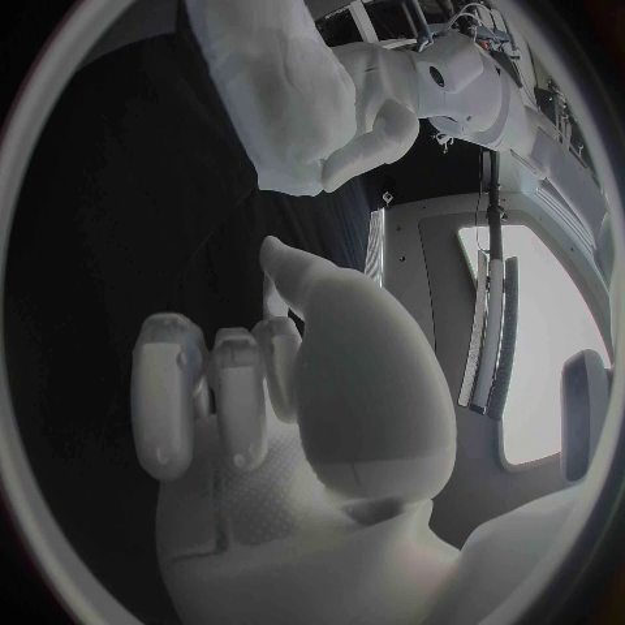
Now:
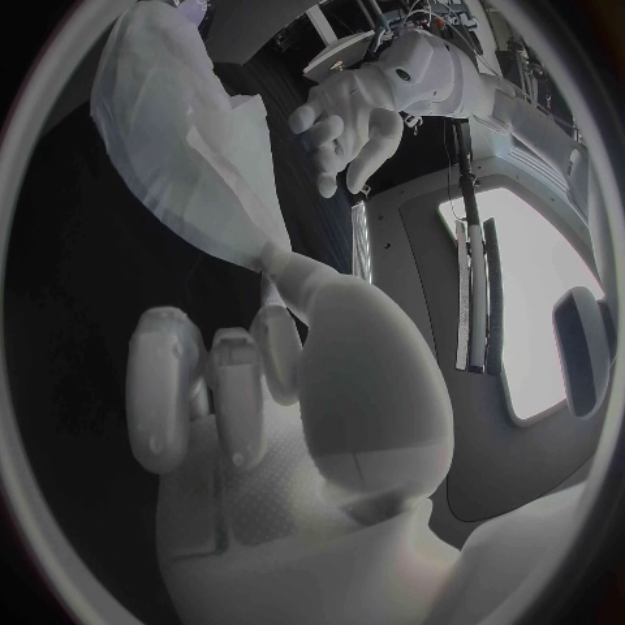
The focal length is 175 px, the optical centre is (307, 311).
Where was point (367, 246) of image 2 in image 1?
[382, 255]
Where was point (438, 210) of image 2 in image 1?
[457, 233]
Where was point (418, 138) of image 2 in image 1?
[446, 157]
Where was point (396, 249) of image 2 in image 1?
[411, 264]
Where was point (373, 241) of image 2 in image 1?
[388, 251]
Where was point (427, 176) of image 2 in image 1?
[451, 197]
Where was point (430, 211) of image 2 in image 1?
[449, 233]
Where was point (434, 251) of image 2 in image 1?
[448, 275]
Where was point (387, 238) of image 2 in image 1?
[403, 251]
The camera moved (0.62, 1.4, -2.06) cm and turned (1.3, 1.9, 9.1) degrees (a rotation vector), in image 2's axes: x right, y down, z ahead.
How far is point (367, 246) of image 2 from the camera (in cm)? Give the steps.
Match in image 1: (382, 255)
Lens distortion: too large to triangulate
Depth by eye ≈ 191.1 cm
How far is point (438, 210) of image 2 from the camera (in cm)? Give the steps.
Match in image 1: (457, 233)
Lens distortion: too large to triangulate
Depth by eye ≈ 158.4 cm
